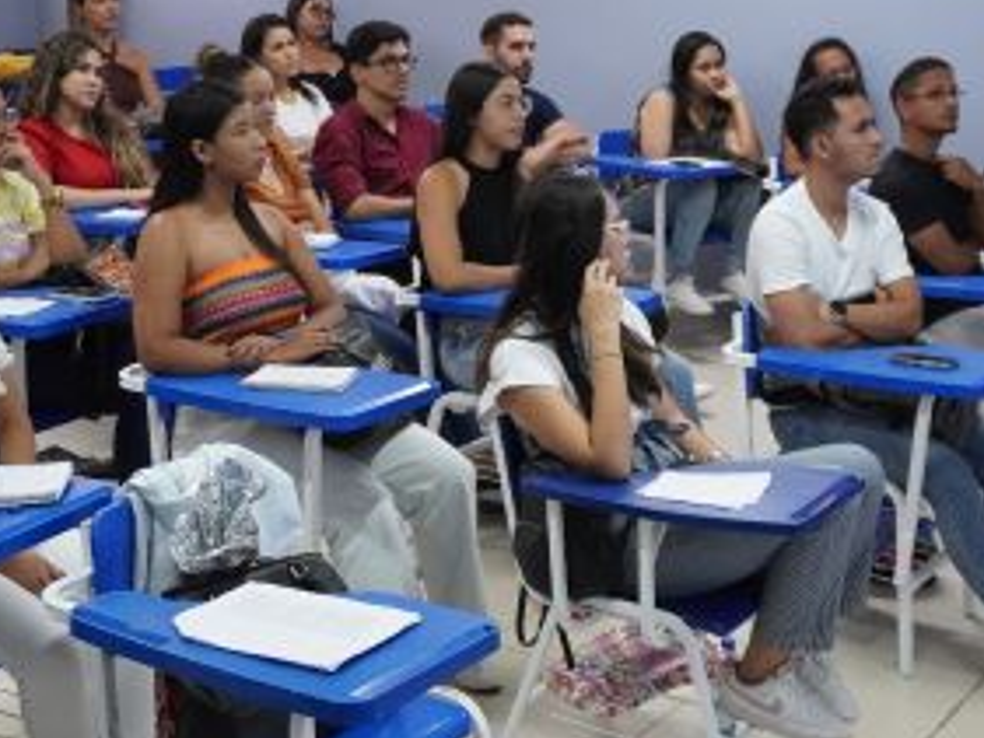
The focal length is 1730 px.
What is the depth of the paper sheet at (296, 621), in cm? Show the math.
Edge pixels: (172, 621), (420, 617)
Real size across the view ≈ 30.8 cm
Size in the image = √((420 − 172)² + (621 − 617)²) = 248 px
Distance = focal length × real size / size in the image = 1730 × 30.8 / 248 = 214.9 cm
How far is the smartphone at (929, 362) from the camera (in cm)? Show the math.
Edge pixels: (890, 357), (959, 365)
Real size across the view ≈ 14.3 cm
Size in the image = √((959 − 890)² + (365 − 357)²) = 69 px
Distance = focal length × real size / size in the image = 1730 × 14.3 / 69 = 358.5 cm
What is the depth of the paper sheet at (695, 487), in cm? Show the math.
Edge pixels: (638, 487), (766, 490)
Real size across the view ≈ 21.1 cm
Size in the image = √((766 − 638)² + (490 − 487)²) = 128 px
Distance = focal length × real size / size in the image = 1730 × 21.1 / 128 = 285.2 cm
